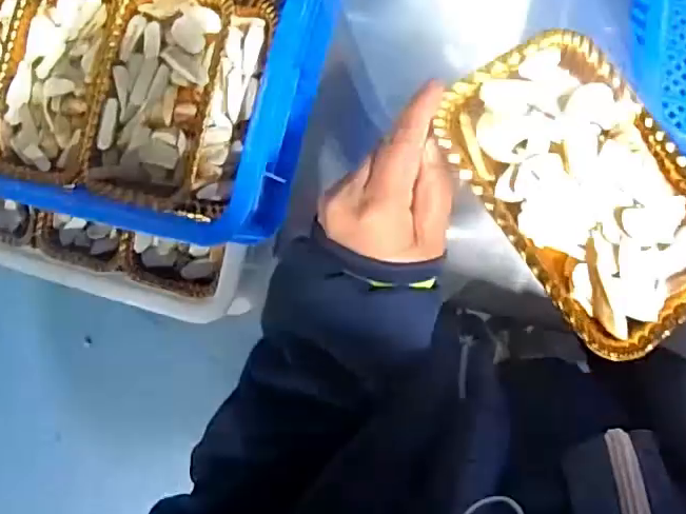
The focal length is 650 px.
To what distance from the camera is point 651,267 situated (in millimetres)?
350

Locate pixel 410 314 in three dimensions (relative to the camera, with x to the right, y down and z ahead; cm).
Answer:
(3.9, 3.3, 36.9)

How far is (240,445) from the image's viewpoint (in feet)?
1.21

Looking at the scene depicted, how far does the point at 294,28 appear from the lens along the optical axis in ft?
1.56

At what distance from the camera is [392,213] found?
0.35 metres

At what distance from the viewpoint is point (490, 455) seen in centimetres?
30.0

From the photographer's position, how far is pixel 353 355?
13.99 inches

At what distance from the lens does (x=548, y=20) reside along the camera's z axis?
61.3cm

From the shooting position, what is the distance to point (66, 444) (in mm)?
1330

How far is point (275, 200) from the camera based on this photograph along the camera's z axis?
55.5cm

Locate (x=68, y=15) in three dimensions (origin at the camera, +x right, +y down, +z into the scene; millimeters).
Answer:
(-263, -220, 536)
